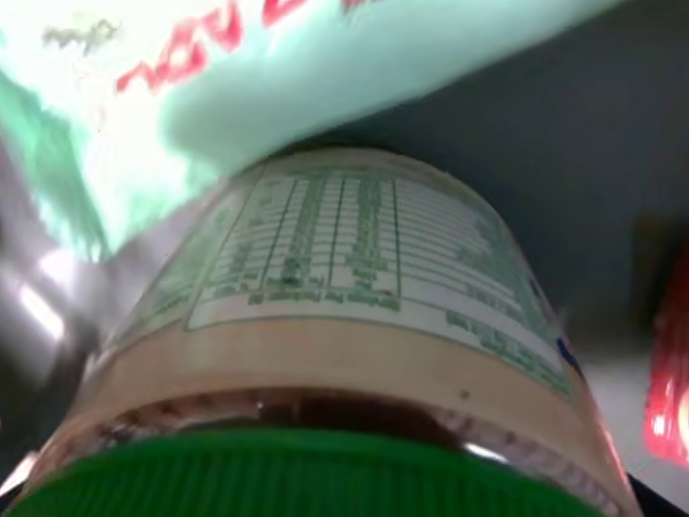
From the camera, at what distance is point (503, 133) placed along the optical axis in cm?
8.8

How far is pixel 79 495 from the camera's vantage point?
0.048 metres

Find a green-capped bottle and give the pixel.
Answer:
[335,309]

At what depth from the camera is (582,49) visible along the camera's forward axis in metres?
0.080

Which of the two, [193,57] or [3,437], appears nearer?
[193,57]

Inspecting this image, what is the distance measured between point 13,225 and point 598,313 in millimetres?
125

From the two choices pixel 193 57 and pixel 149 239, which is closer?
pixel 193 57

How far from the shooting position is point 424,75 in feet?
0.202

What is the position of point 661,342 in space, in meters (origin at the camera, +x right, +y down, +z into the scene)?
(0.061, 0.016, 0.100)

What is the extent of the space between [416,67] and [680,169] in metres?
0.055

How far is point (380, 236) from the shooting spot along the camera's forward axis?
0.070 meters

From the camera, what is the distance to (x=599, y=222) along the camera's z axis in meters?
0.094

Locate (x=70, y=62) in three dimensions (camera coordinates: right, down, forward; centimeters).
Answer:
(-3.3, -2.3, 6.0)

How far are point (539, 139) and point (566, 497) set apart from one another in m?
0.058

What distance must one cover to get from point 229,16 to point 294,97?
0.012 meters

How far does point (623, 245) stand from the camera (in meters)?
0.095

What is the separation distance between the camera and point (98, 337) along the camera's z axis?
0.125 meters
